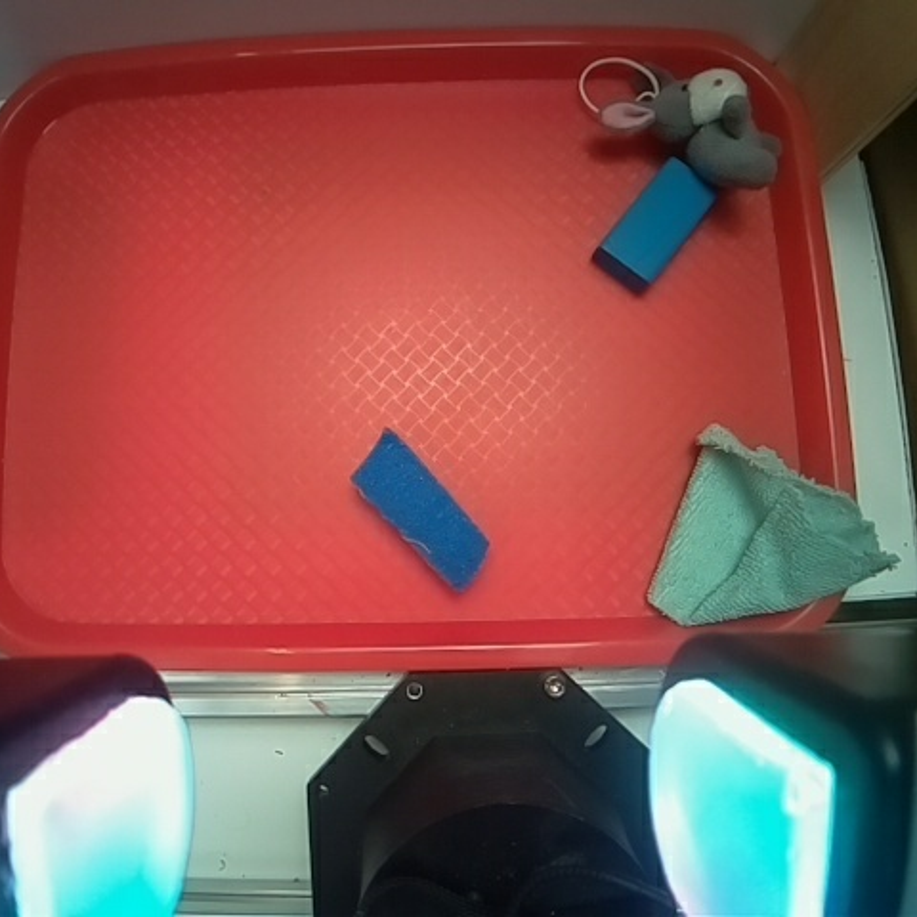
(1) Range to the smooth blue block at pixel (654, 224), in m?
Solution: Around 0.310 metres.
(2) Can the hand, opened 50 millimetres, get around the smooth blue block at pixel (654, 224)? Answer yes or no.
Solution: Yes.
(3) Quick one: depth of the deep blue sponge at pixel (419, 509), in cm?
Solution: Around 29.4 centimetres.
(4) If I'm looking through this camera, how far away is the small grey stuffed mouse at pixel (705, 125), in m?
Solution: Around 0.301 metres.
